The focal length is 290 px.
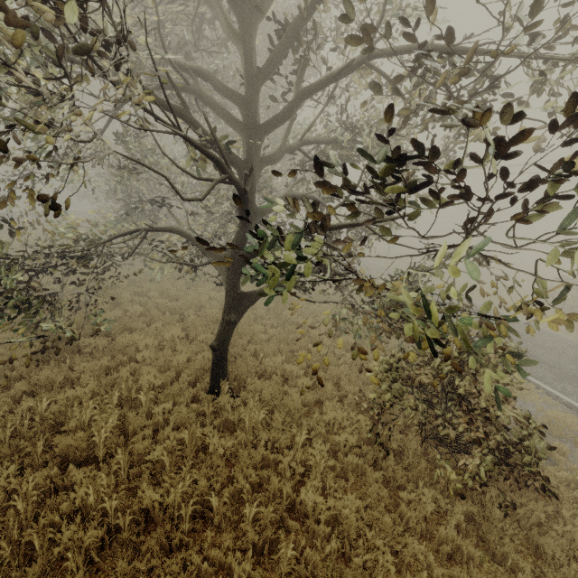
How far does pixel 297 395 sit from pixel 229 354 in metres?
3.14

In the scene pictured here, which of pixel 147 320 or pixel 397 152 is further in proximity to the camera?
pixel 147 320

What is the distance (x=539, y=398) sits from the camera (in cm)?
899

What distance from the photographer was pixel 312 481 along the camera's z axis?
17.4ft

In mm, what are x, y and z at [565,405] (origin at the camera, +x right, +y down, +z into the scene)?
(8418, 3529, 8789)

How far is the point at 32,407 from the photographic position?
6023 millimetres

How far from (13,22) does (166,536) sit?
5941 mm

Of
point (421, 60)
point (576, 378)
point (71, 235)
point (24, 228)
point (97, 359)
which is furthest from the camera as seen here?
point (576, 378)

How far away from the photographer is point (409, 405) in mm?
4969

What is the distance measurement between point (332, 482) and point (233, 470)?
5.81ft

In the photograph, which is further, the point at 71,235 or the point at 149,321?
the point at 149,321

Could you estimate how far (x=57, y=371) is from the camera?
6.76 meters

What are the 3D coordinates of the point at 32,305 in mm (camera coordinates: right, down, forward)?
(-5745, 375, 6484)

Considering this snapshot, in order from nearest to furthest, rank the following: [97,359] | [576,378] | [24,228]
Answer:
[24,228] → [97,359] → [576,378]

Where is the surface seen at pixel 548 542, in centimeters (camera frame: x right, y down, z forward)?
(410, 400, 456)

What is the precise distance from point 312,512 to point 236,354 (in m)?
5.10

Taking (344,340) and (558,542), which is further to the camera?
(344,340)

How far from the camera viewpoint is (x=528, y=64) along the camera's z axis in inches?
156

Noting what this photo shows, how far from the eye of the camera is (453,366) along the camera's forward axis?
243cm

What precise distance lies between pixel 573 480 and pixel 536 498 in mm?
975

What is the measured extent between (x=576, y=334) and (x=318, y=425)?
18.7 meters

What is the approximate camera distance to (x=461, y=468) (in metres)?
4.73

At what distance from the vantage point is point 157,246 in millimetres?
7859
